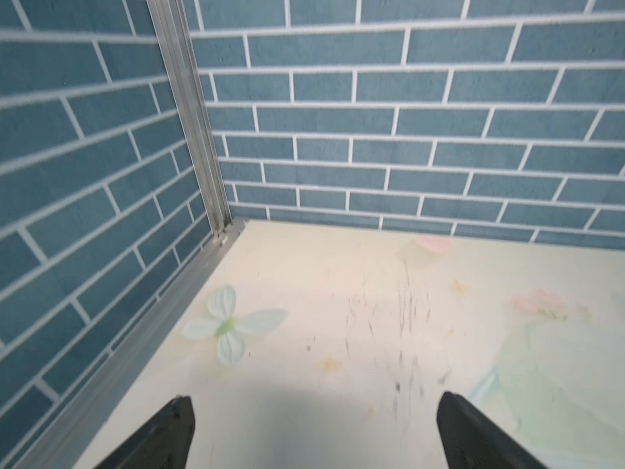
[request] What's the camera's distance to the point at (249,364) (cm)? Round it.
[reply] 25 centimetres
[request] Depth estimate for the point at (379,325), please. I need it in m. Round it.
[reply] 0.28 metres
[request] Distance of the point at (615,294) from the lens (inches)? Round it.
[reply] 12 inches
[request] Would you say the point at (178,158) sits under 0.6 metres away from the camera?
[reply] yes
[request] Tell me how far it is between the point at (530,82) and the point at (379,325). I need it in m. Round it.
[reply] 0.33 metres
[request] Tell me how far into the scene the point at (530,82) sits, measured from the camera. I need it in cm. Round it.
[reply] 32 centimetres
